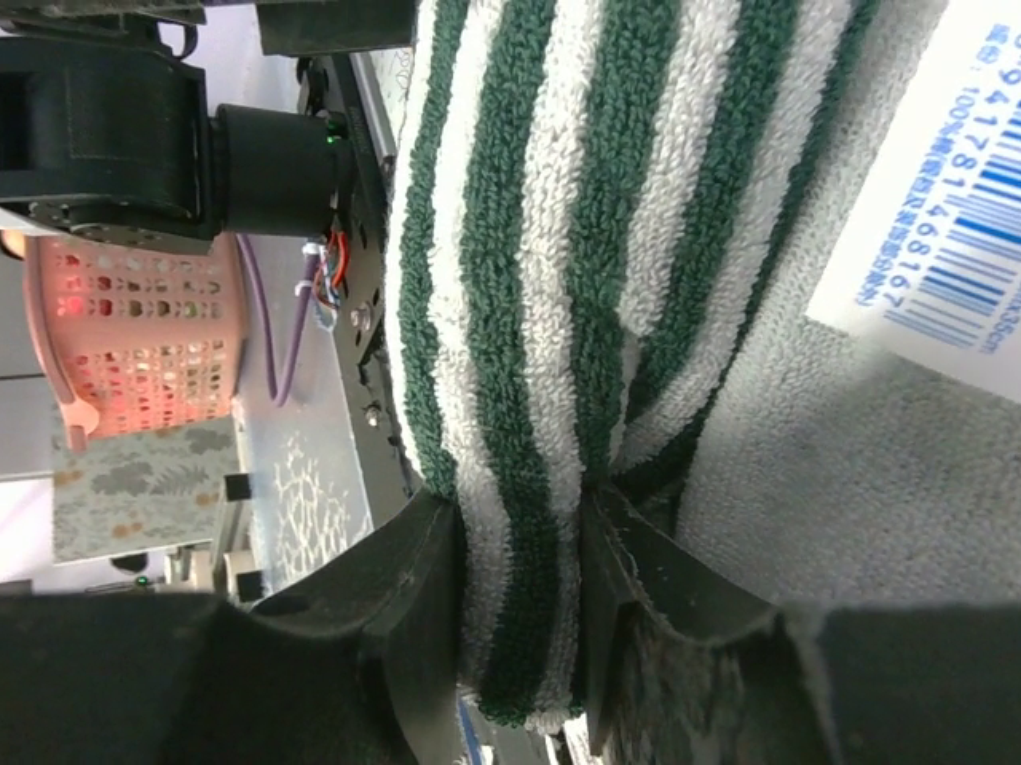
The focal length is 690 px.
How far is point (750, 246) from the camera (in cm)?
10.7
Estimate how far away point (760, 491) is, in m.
0.120
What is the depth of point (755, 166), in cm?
9.9
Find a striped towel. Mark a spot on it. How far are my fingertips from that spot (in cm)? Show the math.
Where the fingertips would meet: pixel (522, 471), depth ≈ 14.9 cm
Striped towel: pixel (616, 126), depth ≈ 9.4 cm
Ahead = object depth − fingertip depth = 9.4 − 14.9 = -5.5 cm
Right of the fingertips ≈ 1.3 cm
Down from the fingertips ≈ -5.3 cm
Straight-line distance = √(ahead² + right² + down²) = √((-5.5)² + 1.3² + (-5.3)²) = 7.7 cm
